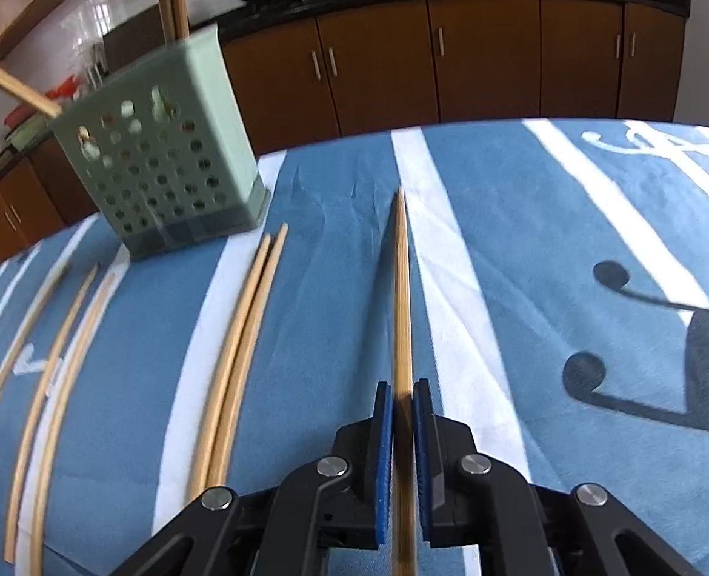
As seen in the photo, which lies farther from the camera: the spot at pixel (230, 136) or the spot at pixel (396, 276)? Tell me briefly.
Probably the spot at pixel (230, 136).

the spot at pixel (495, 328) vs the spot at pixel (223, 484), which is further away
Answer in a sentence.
The farther one is the spot at pixel (495, 328).

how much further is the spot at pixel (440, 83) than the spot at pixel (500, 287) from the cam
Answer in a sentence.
It's 1020mm deeper.

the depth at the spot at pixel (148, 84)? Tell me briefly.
Close to 177mm.

